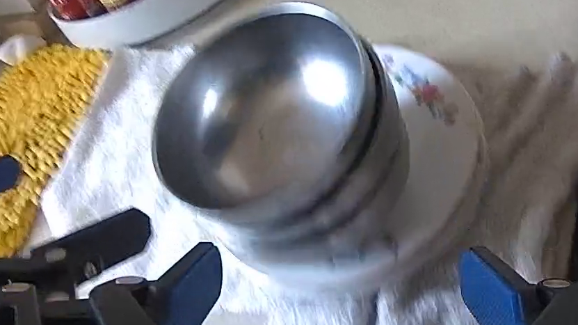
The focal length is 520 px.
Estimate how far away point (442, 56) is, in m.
0.394
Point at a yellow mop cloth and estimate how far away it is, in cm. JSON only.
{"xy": [28, 117], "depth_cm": 49.1}
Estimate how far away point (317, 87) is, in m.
0.251
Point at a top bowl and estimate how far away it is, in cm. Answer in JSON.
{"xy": [264, 120], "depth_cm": 25.9}
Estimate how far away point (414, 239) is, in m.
0.258
